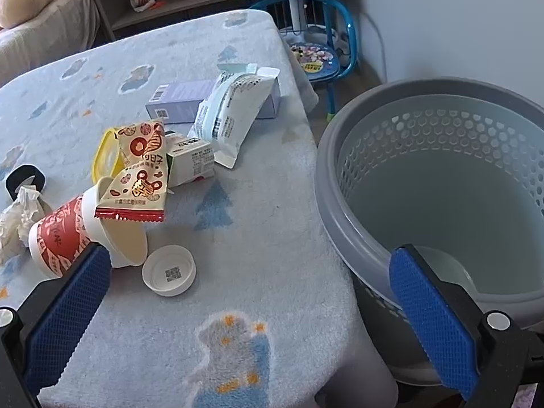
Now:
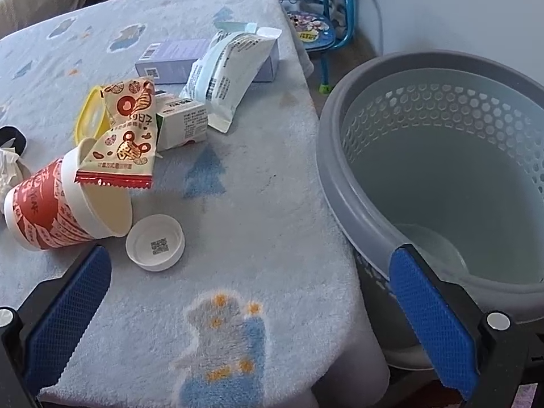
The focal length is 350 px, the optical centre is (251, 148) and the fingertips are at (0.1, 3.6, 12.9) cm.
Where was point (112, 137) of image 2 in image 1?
[127, 176]
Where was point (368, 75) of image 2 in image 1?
[363, 106]
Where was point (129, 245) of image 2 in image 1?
[145, 273]
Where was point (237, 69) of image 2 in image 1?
[240, 109]
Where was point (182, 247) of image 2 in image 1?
[193, 274]
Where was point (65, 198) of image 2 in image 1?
[85, 231]
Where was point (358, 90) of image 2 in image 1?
[354, 121]
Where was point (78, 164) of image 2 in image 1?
[97, 201]
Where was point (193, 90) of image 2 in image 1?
[200, 129]
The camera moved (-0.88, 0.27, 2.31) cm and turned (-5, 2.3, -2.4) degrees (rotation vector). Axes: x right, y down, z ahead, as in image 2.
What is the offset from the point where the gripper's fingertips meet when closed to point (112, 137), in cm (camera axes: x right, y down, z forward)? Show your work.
Match in image 1: (127, 176)
Lens distortion: small
Without the rotation = (127, 176) rotated by (5, -2.3, 2.4) degrees = (111, 140)
Shift in y = 140 - 137 = 3 px, too small to triangulate
Estimated depth: about 22.8 cm
Right of the camera: about -9.6 cm
Down from the camera: about -0.7 cm
Offset = (right, down, depth) - fingertips = (-9.6, -0.7, 22.8) - (0.1, 3.6, 12.9) = (-9.7, -4.3, 9.9) cm
Is that point where the fingertips would close? no
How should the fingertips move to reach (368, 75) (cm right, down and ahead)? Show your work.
Match in image 1: (363, 106)
Lens distortion: too large to triangulate
Estimated depth: about 29.3 cm
Right of the camera: about 10.4 cm
Down from the camera: about -6.5 cm
Offset = (right, down, depth) - fingertips = (10.4, -6.5, 29.3) - (0.1, 3.6, 12.9) = (10.3, -10.1, 16.4) cm
Is that point where the fingertips would close? no
